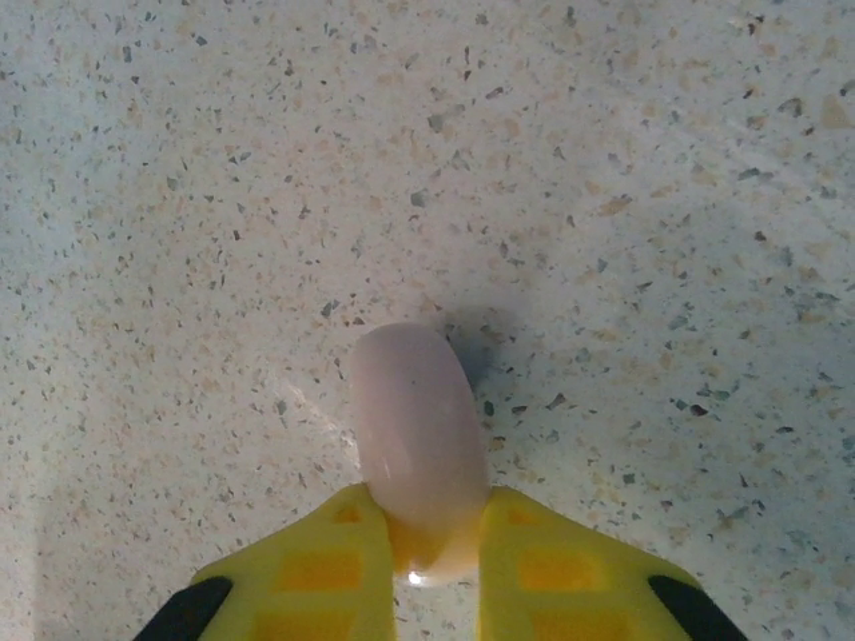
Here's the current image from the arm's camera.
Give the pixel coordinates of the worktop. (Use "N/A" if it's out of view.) (x=668, y=200)
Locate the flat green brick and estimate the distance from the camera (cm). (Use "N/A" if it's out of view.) N/A
